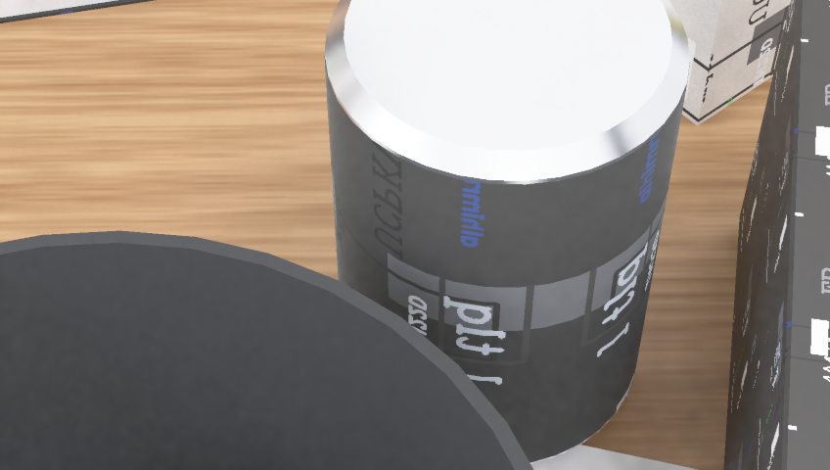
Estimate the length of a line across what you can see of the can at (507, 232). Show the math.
Actual span ≈ 7.1 cm
Edges: (335, 232), (660, 232)
Apparent span = 660 - 335 = 325 px
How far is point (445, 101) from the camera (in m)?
0.308
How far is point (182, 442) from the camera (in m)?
0.355
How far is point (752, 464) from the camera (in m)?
0.324
